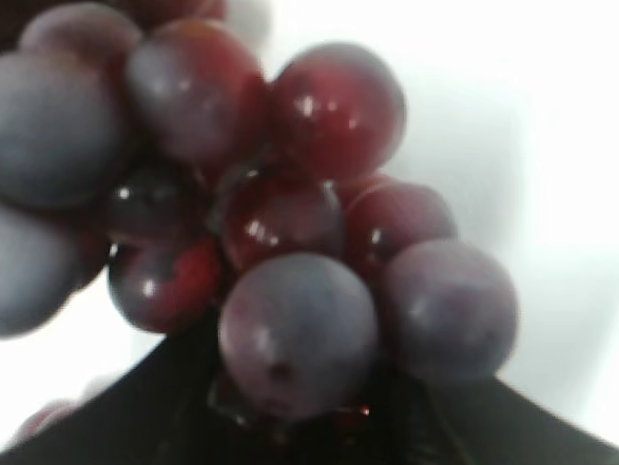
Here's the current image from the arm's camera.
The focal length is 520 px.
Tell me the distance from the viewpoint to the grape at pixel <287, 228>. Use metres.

0.089 m.

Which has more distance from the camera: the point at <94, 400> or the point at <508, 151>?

The point at <508, 151>.

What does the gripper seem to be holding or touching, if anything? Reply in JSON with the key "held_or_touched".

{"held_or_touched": "a bunch of grapes"}

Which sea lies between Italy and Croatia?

The Adriatic Sea

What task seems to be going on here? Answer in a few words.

Picking up fruit

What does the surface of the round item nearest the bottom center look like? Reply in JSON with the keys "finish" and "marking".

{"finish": "dusty, pale purple bloom", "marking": "small dark spot"}

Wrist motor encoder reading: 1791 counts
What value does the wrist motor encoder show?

The wrist motor encoder shows 1791 counts.

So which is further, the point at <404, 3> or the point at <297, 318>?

The point at <404, 3>.

